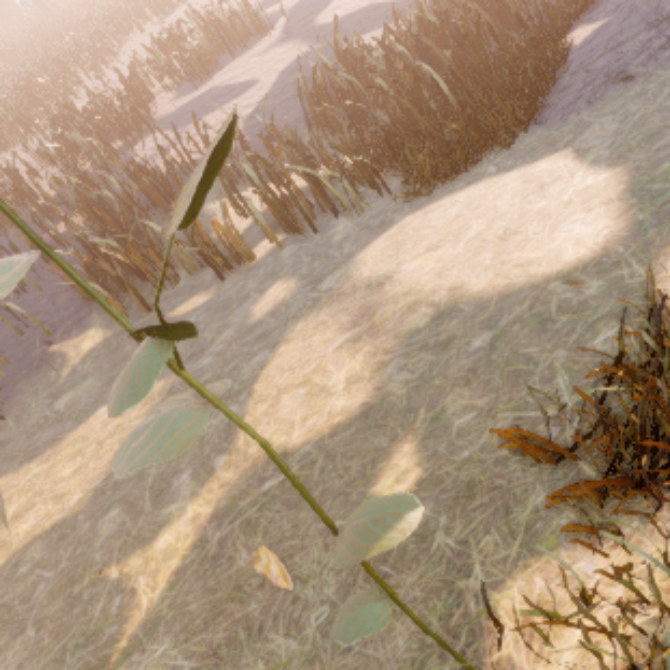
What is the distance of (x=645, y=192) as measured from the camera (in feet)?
17.2

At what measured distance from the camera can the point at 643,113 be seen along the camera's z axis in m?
6.49

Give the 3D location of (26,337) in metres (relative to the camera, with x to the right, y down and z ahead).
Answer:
(-5.17, 0.14, 13.36)

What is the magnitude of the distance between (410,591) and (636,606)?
1274 millimetres

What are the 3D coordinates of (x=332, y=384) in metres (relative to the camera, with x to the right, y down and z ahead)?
(0.01, 0.45, 6.08)

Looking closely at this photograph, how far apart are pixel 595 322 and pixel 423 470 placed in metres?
1.49

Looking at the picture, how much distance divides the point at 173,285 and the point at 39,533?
5473 mm

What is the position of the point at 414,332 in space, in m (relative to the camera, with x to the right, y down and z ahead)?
(0.70, -0.01, 5.87)

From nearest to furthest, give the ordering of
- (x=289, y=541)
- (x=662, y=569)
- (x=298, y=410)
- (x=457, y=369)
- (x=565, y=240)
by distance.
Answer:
1. (x=662, y=569)
2. (x=289, y=541)
3. (x=457, y=369)
4. (x=565, y=240)
5. (x=298, y=410)

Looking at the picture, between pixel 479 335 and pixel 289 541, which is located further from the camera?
pixel 479 335

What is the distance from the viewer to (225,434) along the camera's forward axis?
22.0 ft

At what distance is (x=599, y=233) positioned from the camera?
518cm

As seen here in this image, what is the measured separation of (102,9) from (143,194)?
113ft

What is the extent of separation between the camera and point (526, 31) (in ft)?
34.1

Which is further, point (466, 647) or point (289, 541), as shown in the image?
point (289, 541)

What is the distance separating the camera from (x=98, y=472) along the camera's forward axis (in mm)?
8065

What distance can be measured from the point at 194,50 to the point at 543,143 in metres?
15.3

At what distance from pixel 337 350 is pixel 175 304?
5644 millimetres

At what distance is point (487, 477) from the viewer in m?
3.81

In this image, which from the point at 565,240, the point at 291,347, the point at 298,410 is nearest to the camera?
the point at 565,240

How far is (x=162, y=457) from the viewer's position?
216 centimetres

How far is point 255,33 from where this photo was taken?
2195cm

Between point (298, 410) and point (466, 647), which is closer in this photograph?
point (466, 647)
